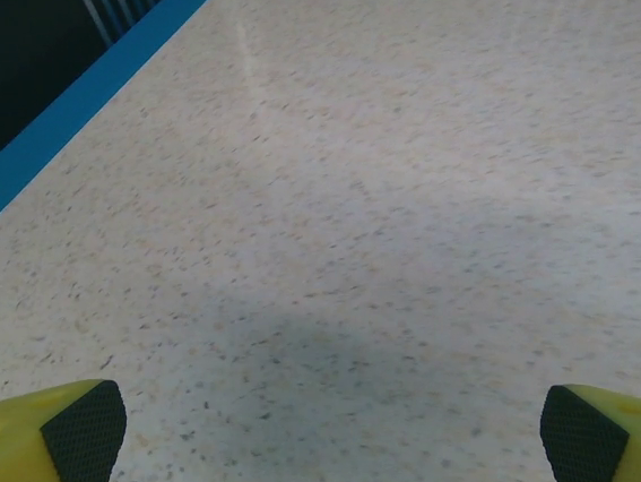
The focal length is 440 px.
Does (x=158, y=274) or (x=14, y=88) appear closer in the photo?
(x=158, y=274)

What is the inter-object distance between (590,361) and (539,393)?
30 mm

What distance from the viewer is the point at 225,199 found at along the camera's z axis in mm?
278

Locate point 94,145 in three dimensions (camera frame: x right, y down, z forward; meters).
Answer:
(-0.165, -0.070, 0.321)

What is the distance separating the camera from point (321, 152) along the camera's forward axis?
29.7 centimetres

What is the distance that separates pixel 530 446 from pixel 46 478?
0.180 metres

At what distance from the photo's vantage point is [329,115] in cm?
31.7

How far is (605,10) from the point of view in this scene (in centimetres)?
37.0

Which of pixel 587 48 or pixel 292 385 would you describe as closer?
pixel 292 385

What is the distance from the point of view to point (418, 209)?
0.857 ft

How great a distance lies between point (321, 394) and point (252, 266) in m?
0.082

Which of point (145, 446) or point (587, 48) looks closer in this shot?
point (145, 446)

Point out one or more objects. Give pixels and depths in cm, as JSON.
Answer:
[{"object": "bright blue edge strip", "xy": [77, 102], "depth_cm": 36.5}, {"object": "speckled beige desk", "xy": [416, 175], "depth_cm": 27.7}]

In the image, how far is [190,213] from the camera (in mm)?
274

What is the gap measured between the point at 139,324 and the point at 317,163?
0.145m

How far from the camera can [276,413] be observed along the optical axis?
0.199m

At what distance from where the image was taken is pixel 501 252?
0.783 feet

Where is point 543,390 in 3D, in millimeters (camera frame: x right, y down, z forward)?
(100, 67, 194)
